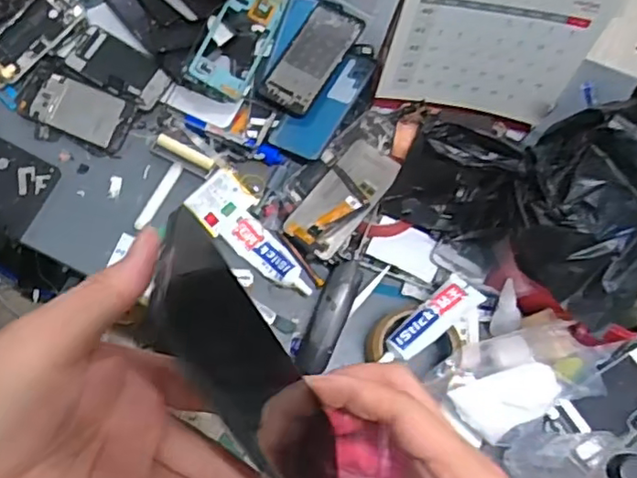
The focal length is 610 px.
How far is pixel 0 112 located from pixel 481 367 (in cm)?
67.7

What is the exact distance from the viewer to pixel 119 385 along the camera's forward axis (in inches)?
9.60

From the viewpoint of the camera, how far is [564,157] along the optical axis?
68.4 cm

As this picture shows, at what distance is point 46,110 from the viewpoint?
2.511ft

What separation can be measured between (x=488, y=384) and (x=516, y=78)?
34.7 centimetres

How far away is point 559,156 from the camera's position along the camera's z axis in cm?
68.6

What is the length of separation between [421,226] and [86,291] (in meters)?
0.56

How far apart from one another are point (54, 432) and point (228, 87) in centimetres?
62.1

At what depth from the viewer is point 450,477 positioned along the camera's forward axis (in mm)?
285

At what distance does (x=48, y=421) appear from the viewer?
21.6cm

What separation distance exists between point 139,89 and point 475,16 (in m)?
0.41

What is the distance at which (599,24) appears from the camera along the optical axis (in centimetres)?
68.0

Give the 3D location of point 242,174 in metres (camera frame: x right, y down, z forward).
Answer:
(-0.098, -0.082, 0.777)

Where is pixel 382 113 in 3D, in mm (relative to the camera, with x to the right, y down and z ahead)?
(77, -159, 804)

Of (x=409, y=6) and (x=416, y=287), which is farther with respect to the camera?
(x=416, y=287)

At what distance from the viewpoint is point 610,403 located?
724mm

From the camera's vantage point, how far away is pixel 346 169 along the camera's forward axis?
0.77m

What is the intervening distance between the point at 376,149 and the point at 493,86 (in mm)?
149

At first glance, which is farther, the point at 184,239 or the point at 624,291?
the point at 184,239

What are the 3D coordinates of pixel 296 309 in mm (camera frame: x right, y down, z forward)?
(-29, 84, 734)

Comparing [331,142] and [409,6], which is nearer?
[409,6]
